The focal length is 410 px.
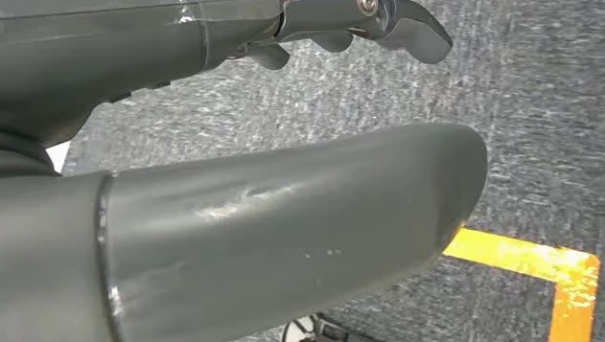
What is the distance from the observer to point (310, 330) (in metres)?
0.699

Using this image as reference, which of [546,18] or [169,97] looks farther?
[169,97]

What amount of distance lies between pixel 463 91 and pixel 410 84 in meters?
0.088

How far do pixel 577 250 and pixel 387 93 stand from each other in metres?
0.372

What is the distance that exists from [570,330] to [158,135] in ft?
2.753

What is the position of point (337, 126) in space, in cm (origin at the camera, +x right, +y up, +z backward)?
(6.3, 8.0, -74.0)

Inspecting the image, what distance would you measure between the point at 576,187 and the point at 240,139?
1.923 ft

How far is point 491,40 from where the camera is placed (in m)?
0.637

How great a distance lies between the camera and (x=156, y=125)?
3.099 ft

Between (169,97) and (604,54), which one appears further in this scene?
(169,97)

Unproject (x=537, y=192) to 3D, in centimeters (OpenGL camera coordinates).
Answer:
(34.2, -3.1, -58.1)

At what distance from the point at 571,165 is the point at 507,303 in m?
0.218

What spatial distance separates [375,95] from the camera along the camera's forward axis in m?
0.715

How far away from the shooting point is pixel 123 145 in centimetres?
98.3

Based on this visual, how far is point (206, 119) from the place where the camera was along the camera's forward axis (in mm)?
879

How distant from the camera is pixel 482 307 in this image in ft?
1.951

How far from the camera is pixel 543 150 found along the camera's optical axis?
58.4 centimetres

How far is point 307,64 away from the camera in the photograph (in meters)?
0.787

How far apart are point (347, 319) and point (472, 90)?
16.71 inches

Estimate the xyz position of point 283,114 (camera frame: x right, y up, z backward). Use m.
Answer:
(-0.036, 0.109, -0.796)

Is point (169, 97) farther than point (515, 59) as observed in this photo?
Yes
